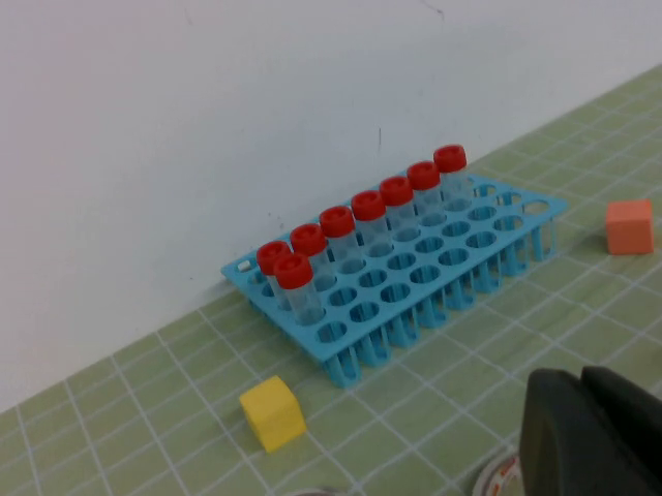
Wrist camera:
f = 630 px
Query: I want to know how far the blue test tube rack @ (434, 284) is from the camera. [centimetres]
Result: I'd say 54.2 centimetres.
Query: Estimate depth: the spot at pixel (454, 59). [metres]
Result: Estimated at 0.736 metres.
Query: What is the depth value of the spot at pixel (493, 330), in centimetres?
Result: It's 54.8 centimetres away.
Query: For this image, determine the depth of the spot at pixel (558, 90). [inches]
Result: About 33.0 inches from the camera.
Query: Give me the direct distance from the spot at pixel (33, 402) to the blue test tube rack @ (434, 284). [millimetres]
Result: Around 419 millimetres.
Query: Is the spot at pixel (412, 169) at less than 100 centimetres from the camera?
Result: yes
